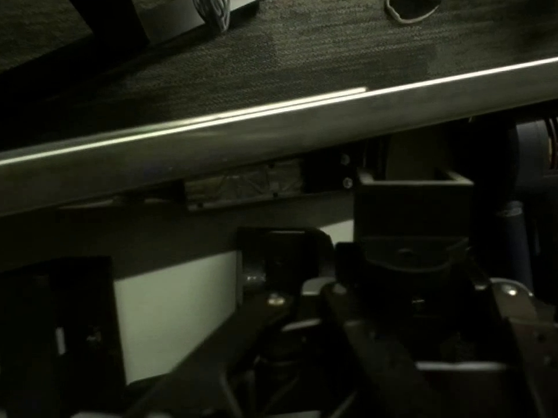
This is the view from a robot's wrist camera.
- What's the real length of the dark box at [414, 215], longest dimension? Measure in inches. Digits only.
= 1.6
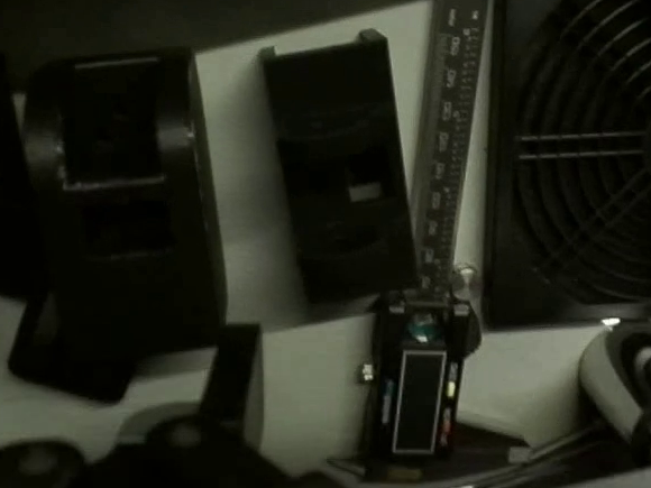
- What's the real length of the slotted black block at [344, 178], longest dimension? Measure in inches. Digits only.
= 2.9
